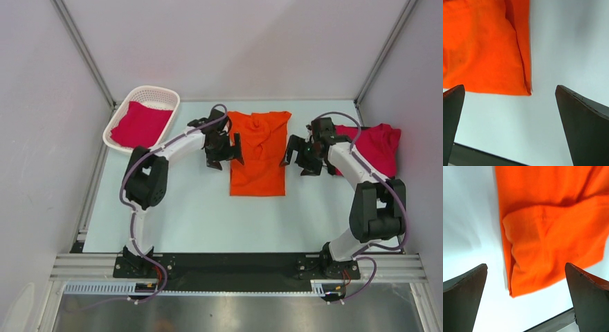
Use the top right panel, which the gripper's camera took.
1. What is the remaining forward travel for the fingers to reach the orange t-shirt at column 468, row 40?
Roughly 0.093 meters
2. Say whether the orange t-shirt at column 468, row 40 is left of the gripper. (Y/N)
Y
